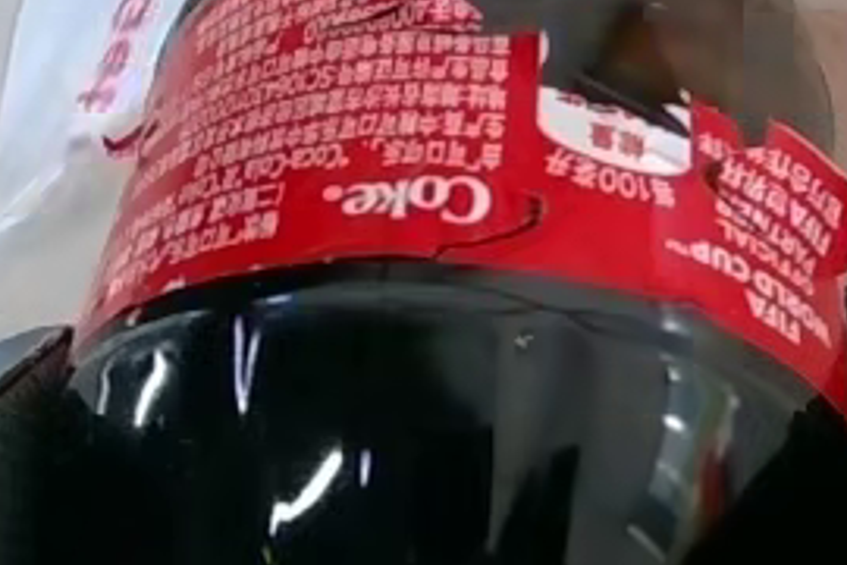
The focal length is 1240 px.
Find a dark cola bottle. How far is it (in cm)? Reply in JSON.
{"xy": [462, 532], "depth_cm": 6.8}
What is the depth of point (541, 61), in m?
0.079
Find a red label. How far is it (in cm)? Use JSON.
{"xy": [324, 123], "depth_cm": 7.9}
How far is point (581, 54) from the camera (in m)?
0.080
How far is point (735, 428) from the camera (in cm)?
7.2
